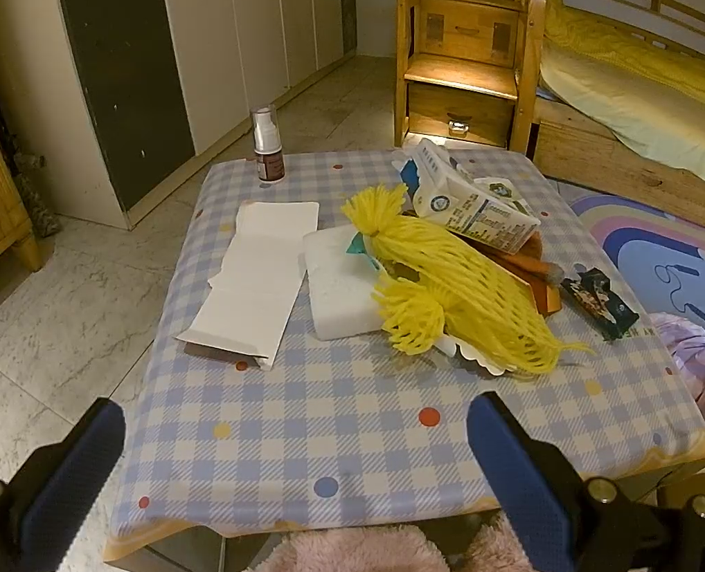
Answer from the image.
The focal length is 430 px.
deeper of the point at (x=373, y=142) and the point at (x=310, y=336) ... point at (x=373, y=142)
distance from camera to the point at (x=80, y=60) (inches) ... 31
camera-to-point at (x=66, y=416) distance (inches) ... 27
camera depth of the point at (x=57, y=132) (inches) ... 37
camera-nearest of the point at (x=202, y=120) and the point at (x=67, y=268) ... point at (x=67, y=268)
